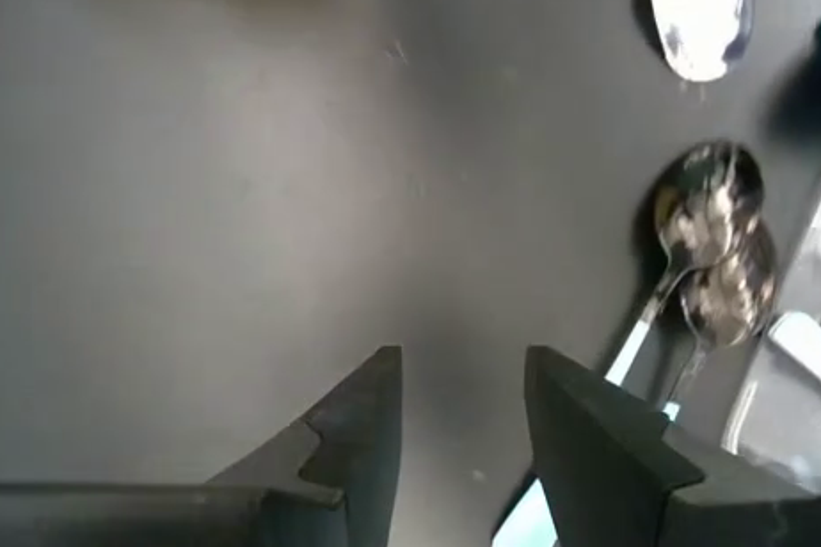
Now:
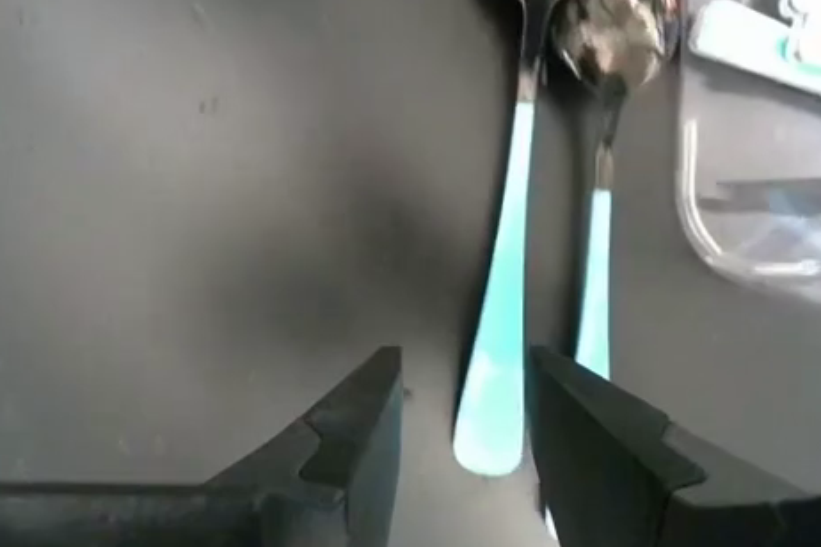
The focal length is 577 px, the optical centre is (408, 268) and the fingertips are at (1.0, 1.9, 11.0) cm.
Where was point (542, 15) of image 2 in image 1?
[679, 272]
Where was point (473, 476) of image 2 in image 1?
out of view
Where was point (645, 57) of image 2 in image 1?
[737, 327]
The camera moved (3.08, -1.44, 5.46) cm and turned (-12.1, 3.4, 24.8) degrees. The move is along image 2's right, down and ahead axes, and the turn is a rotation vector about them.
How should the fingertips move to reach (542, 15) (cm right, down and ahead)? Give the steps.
In image 1: (679, 272)
Lens distortion: small
Without the rotation = (679, 272) rotated by (12.1, -3.4, -24.8) degrees = (600, 44)
Shift in x = 600 − 542 = 58 px
Pixels from centre = 600 − 408 = 192 px
Depth = (focal length × move right − pixels from centre × move ahead) ÷ shift = (577 × 3.08 − 192 × 5.46) ÷ 58 = (1777.16 − 1048.32) ÷ 58 = 728.84 ÷ 58 = 12.6 cm
Right of the camera = (x − centre x) × depth ÷ focal length = (542 − 408) × 12.6 ÷ 577 = 2.9 cm
Down from the camera = (y − centre y) × depth ÷ focal length = (15 − 268) × 12.6 ÷ 577 = -5.5 cm
From the fingertips = (right, down, depth) − fingertips = (2.9, -5.5, 12.6) − (1.0, 1.9, 11.0) = (1.9, -7.4, 1.6) cm
Is that point where the fingertips would close? no
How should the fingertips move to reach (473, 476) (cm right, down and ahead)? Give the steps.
In image 1: out of view, so can't triangulate
Depth ≈ 15.0 cm
Right of the camera = (x − centre x) × depth ÷ focal length = (473 − 408) × 15.0 ÷ 577 = 1.7 cm
Down from the camera = (y − centre y) × depth ÷ focal length = (476 − 268) × 15.0 ÷ 577 = 5.4 cm
From the fingertips = (right, down, depth) − fingertips = (1.7, 5.4, 15.0) − (1.0, 1.9, 11.0) = (0.7, 3.5, 4.0) cm
Is that point where the fingertips would close? no
